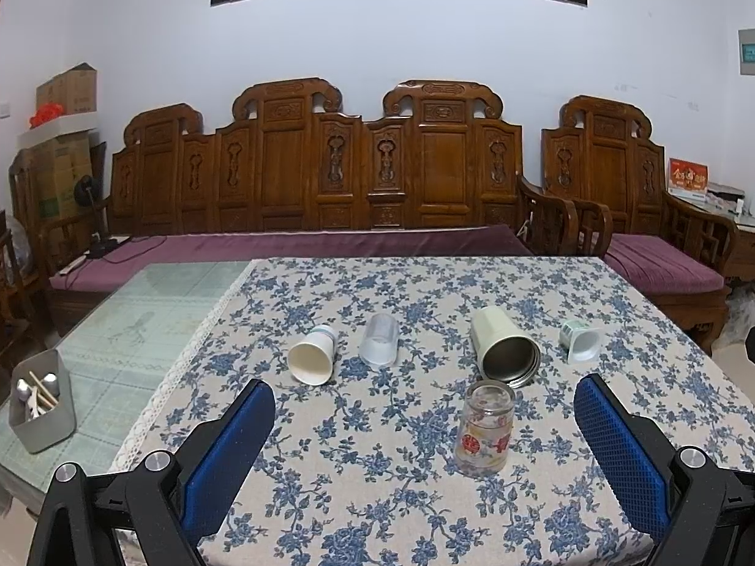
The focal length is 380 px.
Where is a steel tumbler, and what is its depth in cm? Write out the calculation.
Pixel: (504, 353)
Edges: (478, 368), (518, 328)
Size in pixels = sqrt((518 - 478)^2 + (368 - 328)^2) = 57 px
Actual size: about 8.3 cm
Depth = focal length * actual size / size in pixels = 380 * 8.3 / 57 = 55.3 cm
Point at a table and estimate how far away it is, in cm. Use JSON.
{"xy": [364, 519], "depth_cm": 33.2}
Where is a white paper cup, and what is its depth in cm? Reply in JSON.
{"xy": [311, 355], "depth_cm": 51.7}
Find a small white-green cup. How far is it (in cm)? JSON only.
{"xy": [580, 339], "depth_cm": 58.1}
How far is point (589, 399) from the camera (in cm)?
10.4
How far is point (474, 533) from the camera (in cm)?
31.8
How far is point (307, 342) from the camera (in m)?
0.513
